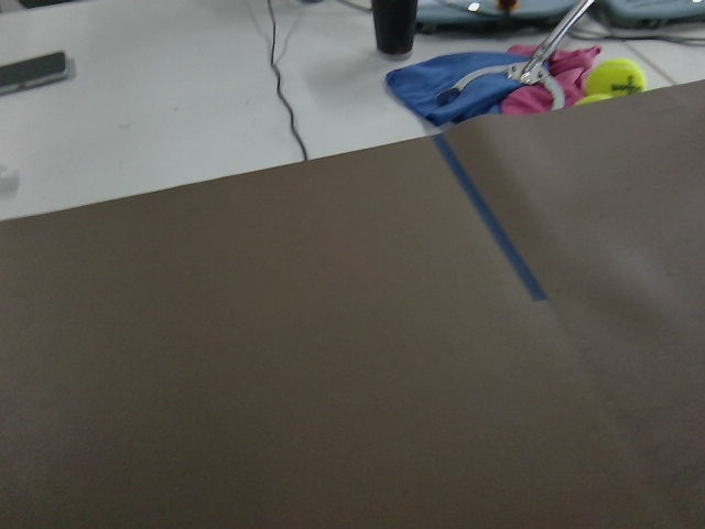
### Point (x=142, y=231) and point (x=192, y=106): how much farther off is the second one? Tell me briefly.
0.282 metres more distance.

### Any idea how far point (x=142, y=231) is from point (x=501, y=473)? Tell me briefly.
Straight line: 0.336 metres.

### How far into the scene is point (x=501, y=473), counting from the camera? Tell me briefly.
The depth is 0.291 metres.

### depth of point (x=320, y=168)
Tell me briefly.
Looks like 0.486 metres.

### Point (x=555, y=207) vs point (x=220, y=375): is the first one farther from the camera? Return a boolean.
true

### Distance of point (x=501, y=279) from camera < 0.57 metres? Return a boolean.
true

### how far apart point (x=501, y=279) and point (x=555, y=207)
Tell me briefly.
About 0.099 metres apart.

